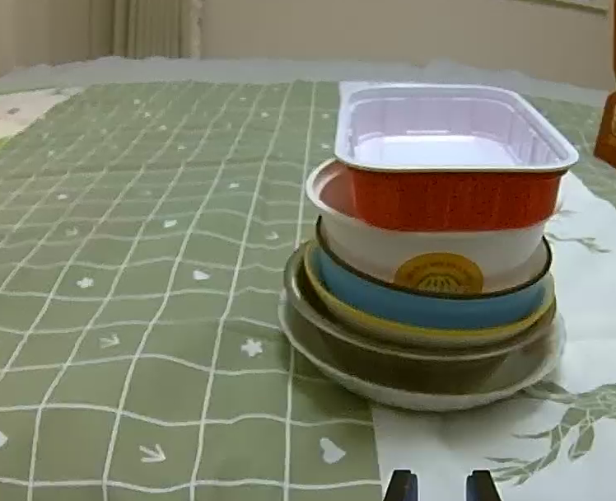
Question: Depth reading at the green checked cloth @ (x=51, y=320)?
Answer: 43.8 centimetres

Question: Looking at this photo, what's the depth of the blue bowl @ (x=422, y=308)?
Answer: 31.8 centimetres

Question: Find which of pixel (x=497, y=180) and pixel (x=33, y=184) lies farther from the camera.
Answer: Pixel (x=33, y=184)

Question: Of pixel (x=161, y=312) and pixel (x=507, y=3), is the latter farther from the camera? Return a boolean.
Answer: True

